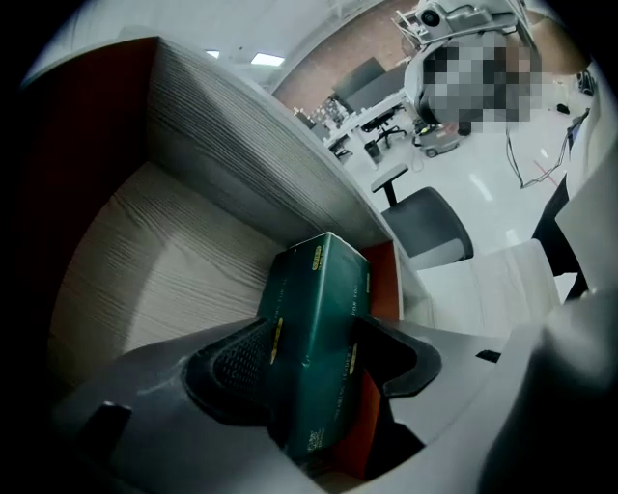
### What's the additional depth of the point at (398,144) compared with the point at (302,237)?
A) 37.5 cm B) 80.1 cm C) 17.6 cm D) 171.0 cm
D

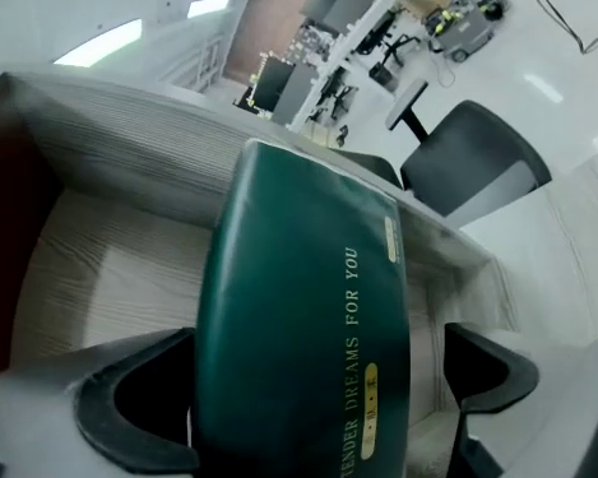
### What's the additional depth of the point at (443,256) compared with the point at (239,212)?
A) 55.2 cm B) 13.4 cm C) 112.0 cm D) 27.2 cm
B

